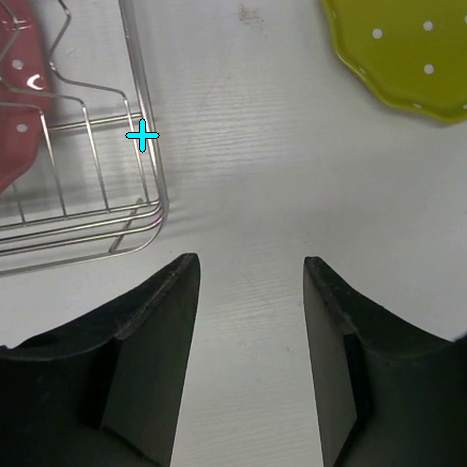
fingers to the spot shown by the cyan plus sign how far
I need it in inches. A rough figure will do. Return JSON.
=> {"estimate_in": 8}
